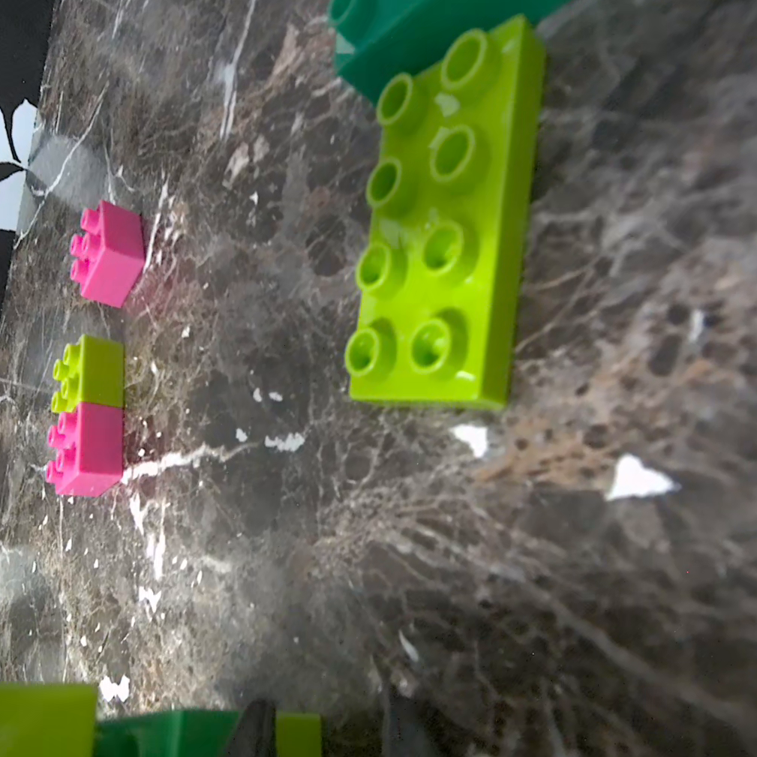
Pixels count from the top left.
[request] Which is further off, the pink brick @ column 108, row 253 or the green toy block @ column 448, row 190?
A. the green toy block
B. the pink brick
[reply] B
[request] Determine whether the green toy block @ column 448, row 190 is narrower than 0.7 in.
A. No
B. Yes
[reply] A
